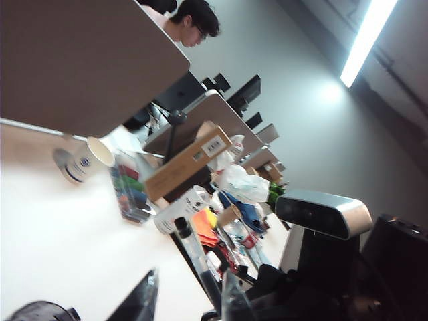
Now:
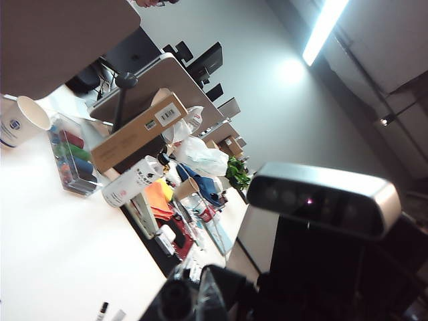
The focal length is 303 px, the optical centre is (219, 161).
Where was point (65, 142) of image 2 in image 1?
[124, 175]
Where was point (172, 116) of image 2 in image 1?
[217, 148]
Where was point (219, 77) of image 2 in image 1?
[257, 106]
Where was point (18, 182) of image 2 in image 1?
[86, 212]
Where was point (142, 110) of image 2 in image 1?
[188, 142]
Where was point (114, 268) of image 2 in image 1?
[167, 293]
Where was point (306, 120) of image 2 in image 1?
[348, 142]
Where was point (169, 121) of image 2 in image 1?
[214, 152]
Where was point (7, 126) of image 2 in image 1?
[78, 163]
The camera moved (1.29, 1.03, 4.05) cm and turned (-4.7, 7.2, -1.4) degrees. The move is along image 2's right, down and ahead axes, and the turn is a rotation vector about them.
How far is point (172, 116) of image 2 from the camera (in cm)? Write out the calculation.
In image 1: (217, 148)
Lens distortion: small
Without the rotation = (217, 148) rotated by (4.7, -7.2, 1.4) degrees = (179, 122)
Shift in x = 179 - 172 = 7 px, too small to triangulate
Estimated depth ≈ 81.1 cm
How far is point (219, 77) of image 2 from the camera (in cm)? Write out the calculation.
In image 1: (257, 106)
Lens distortion: small
Without the rotation = (257, 106) rotated by (4.7, -7.2, 1.4) degrees = (221, 81)
Shift in y = 81 - 77 = 4 px, too small to triangulate
Estimated depth ≈ 459.7 cm
